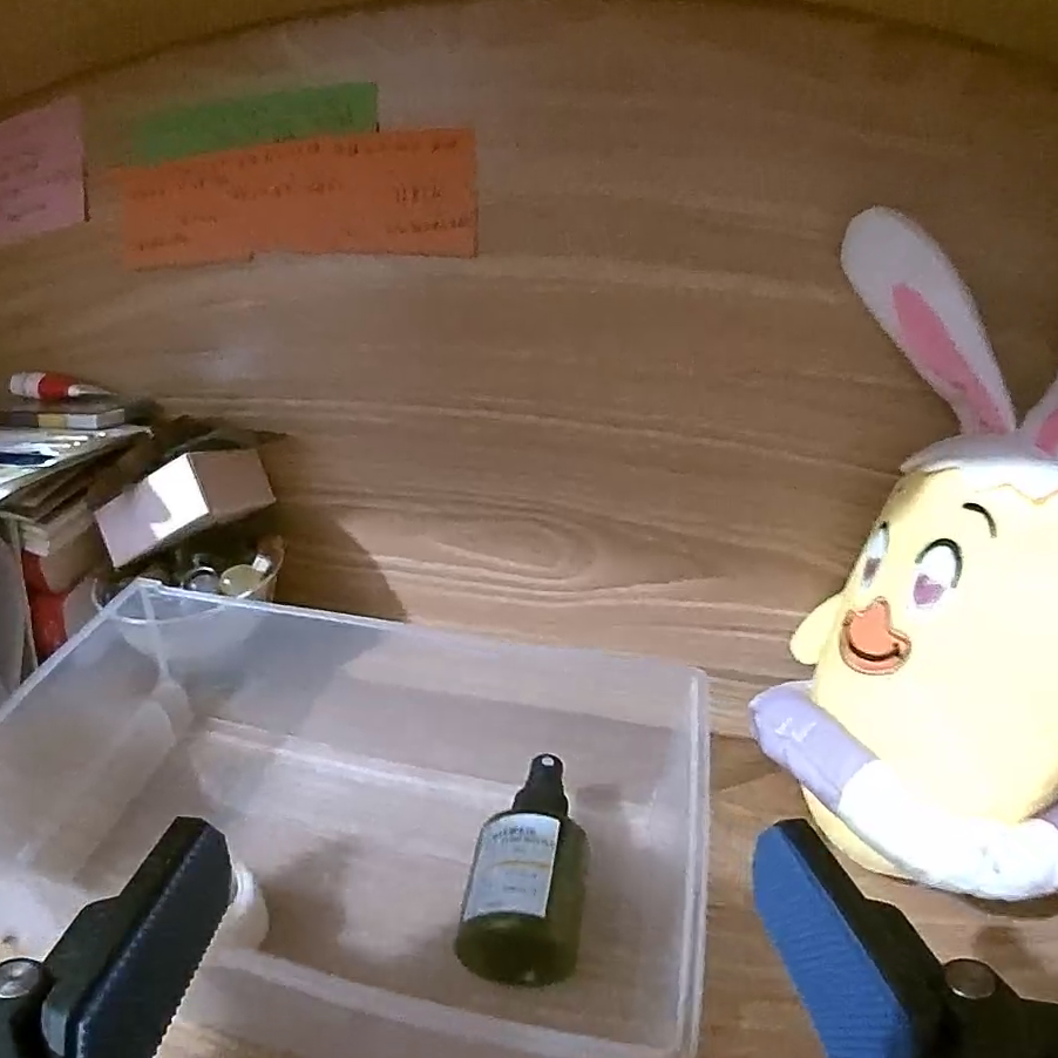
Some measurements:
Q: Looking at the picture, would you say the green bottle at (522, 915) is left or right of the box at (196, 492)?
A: Right
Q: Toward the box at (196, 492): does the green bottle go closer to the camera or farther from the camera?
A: Farther
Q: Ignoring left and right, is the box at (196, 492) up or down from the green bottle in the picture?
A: Up
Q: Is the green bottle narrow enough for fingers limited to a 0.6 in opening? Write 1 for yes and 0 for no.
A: 0
